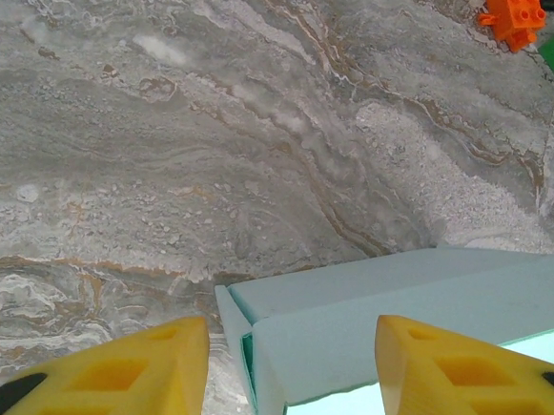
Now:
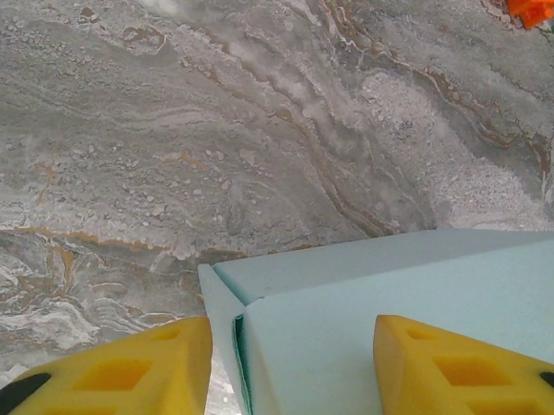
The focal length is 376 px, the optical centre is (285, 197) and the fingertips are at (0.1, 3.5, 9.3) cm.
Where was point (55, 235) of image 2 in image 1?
[85, 264]
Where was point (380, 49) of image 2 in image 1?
[372, 81]
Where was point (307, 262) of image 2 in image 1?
[310, 282]
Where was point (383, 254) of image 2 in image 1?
[383, 273]
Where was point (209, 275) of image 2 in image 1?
[223, 295]
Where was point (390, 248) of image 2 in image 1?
[389, 267]
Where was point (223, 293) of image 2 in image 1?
[234, 312]
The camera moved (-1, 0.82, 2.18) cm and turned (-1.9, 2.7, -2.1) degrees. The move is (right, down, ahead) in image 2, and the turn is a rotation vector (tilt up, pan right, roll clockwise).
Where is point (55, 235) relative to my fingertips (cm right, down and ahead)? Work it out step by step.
In image 1: (85, 264)
Lens distortion: small, but the parallax is too slight for a reliable depth
Depth by eye ≈ 18.2 cm
Right of the camera ≈ -11.3 cm
Down from the camera ≈ 1.9 cm
From the fingertips = (right, down, depth) - fingertips = (-11.3, 1.9, 18.2) - (0.1, 3.5, 9.3) = (-11.4, -1.6, 8.9) cm
Would closing now pinch that exact spot? no
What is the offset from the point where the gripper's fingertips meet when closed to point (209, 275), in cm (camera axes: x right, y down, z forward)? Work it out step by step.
In image 1: (223, 295)
Lens distortion: small
With the camera's turn undone = (223, 295) rotated by (1.9, -2.7, 2.1) degrees = (202, 280)
Disparity in x = 202 - 209 = -7 px, too small to triangulate
Depth by eye ≈ 17.5 cm
Right of the camera = (x - centre x) * depth / focal length = (209 - 285) * 17.5 / 376 = -3.5 cm
Down from the camera = (y - centre y) * depth / focal length = (275 - 197) * 17.5 / 376 = 3.6 cm
From the fingertips = (right, down, depth) - fingertips = (-3.5, 3.6, 17.5) - (0.1, 3.5, 9.3) = (-3.6, 0.1, 8.2) cm
Would closing now pinch that exact spot? no
